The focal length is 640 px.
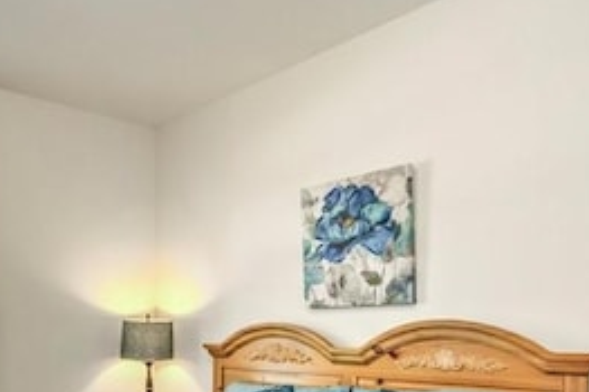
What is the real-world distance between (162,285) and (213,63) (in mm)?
1629

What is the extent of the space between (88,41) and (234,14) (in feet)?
2.51

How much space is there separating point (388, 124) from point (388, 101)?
0.36 ft

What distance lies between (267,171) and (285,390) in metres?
1.34

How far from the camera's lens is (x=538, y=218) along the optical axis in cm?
275

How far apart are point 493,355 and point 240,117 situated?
2.10m

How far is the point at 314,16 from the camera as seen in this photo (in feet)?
10.6

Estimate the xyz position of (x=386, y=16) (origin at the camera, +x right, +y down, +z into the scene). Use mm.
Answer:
(398, -821, 3292)

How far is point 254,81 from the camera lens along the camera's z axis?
398cm

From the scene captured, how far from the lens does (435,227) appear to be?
3.05 meters

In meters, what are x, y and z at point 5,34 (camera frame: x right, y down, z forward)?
(-1.45, -0.79, 3.11)

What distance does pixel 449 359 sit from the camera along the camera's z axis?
2828 millimetres

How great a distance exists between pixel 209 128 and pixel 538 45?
2066mm

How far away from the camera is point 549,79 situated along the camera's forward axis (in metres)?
2.81

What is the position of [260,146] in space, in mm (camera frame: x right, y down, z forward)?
(-228, -274, 3893)

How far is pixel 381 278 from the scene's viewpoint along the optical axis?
3.14m

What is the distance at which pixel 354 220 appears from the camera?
327 cm

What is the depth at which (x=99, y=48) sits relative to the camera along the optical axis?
334cm
